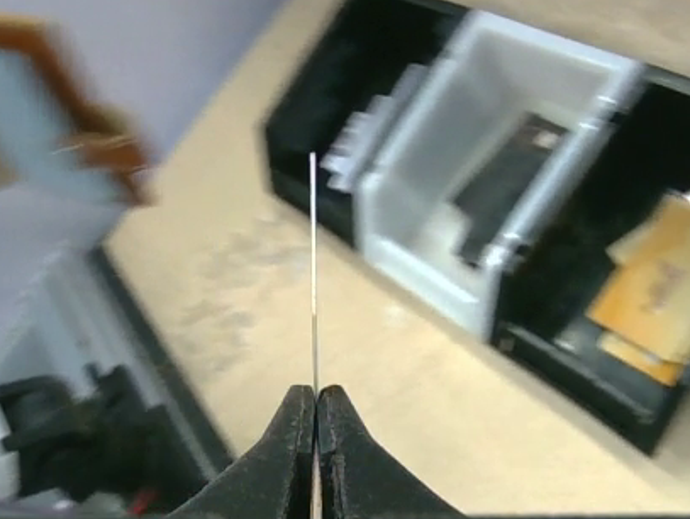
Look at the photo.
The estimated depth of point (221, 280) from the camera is 61.9 cm.
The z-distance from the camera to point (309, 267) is 56.9 cm.
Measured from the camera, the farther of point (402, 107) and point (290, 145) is point (290, 145).
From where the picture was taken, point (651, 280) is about 40.1 cm away.
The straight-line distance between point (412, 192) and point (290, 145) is 12.6 cm.
